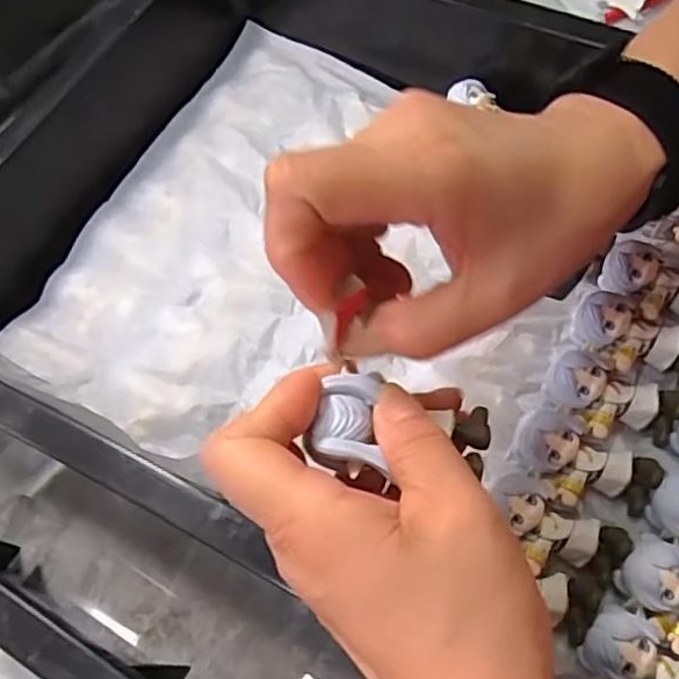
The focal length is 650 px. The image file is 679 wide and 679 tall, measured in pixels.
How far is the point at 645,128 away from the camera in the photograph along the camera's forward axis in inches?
8.26

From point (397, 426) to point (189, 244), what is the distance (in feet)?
0.712

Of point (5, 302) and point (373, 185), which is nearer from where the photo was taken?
point (373, 185)

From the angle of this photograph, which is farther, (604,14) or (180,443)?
(604,14)

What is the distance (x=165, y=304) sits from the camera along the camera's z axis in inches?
14.32

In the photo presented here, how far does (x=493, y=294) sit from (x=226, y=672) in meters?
0.223

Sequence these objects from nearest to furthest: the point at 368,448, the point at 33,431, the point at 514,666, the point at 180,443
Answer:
1. the point at 514,666
2. the point at 368,448
3. the point at 33,431
4. the point at 180,443

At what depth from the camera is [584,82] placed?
0.727 feet

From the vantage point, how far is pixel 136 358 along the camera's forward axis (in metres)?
0.355

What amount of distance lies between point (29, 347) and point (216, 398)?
0.106 meters

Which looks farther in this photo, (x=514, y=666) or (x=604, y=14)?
(x=604, y=14)

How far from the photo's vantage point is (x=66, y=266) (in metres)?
0.389

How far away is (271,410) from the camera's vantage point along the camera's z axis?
0.636 feet

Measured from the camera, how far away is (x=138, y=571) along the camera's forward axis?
332 millimetres

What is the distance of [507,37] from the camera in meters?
0.373

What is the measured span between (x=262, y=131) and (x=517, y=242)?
264 mm

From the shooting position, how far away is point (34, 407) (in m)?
0.279

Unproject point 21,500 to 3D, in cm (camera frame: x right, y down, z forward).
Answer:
(-16.5, 8.7, 36.5)

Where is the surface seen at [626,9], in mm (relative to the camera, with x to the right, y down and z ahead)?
(195, -222, 427)

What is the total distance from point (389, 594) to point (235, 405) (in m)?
0.190

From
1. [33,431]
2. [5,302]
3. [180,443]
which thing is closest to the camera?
[33,431]

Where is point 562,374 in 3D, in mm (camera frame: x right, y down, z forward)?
(101, 16, 279)

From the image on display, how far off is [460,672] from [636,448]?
176 millimetres
